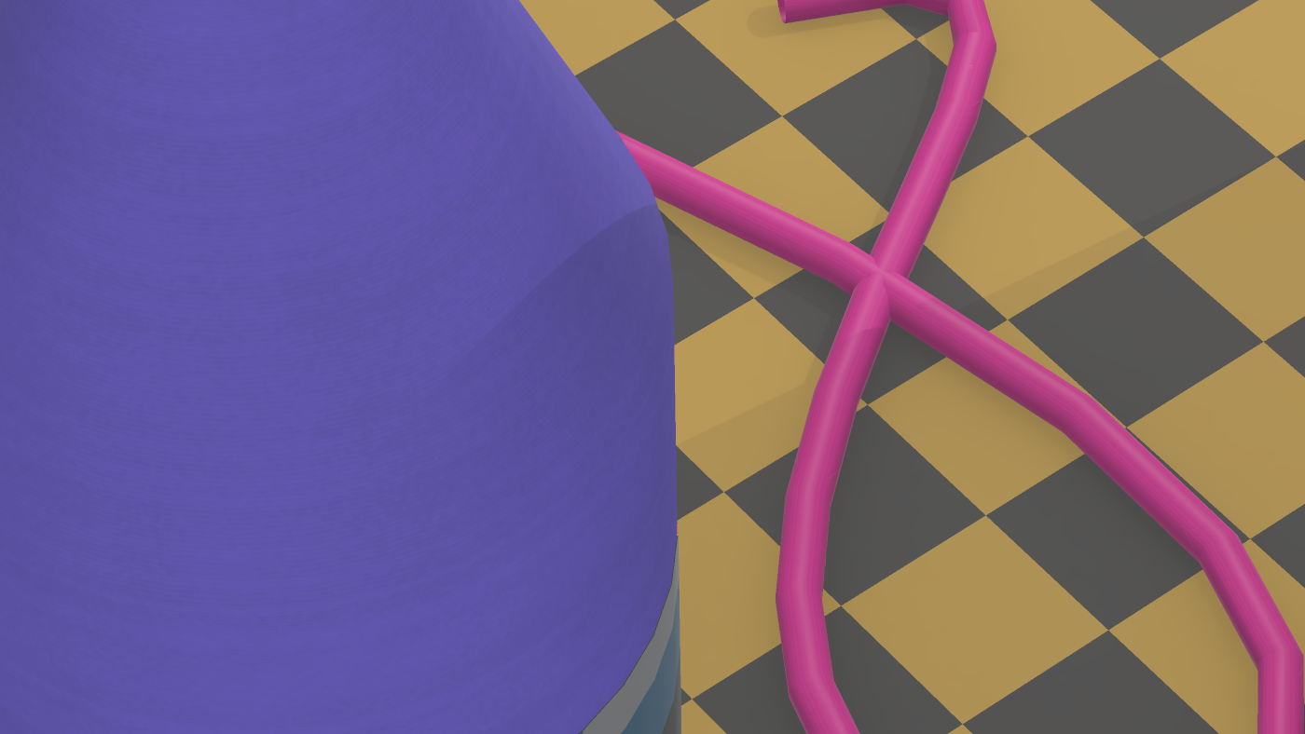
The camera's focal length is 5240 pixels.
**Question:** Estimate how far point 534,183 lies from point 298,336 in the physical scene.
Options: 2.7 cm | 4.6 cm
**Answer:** 2.7 cm

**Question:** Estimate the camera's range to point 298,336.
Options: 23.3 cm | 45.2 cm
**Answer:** 45.2 cm

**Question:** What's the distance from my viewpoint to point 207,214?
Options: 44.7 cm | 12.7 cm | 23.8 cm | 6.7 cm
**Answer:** 44.7 cm

